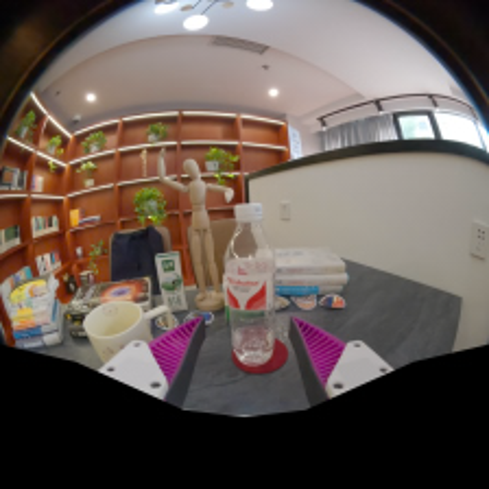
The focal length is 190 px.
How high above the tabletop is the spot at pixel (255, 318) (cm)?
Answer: around 10 cm
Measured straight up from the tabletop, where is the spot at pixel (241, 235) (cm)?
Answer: around 19 cm
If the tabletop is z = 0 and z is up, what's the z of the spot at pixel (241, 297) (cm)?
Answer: around 13 cm
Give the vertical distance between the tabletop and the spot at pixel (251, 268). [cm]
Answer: around 16 cm
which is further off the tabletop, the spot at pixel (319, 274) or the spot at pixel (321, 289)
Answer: the spot at pixel (319, 274)
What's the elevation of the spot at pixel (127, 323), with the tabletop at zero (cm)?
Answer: around 8 cm
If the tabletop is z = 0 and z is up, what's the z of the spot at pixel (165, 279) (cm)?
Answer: around 8 cm
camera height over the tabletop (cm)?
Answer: around 23 cm
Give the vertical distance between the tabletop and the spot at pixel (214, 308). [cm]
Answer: around 0 cm
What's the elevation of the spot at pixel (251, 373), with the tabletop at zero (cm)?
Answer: around 0 cm
